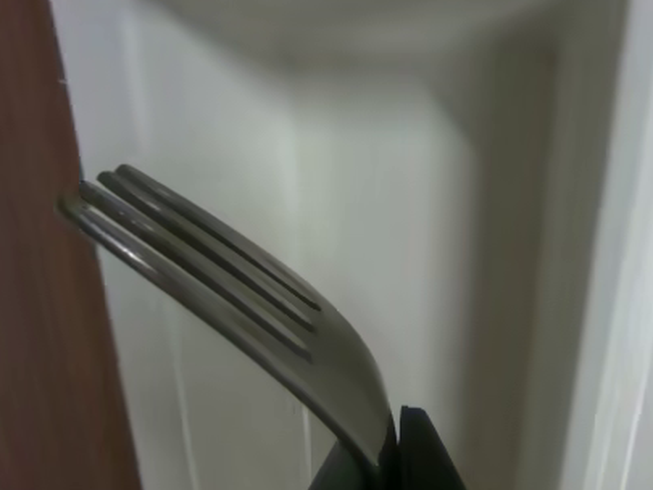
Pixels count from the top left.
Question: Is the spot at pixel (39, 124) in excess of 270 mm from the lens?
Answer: no

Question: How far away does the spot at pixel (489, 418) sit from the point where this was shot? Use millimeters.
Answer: about 155 mm

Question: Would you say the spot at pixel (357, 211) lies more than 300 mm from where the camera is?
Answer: no

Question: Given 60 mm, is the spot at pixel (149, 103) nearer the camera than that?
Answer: no

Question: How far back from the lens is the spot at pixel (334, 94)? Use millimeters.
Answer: about 146 mm

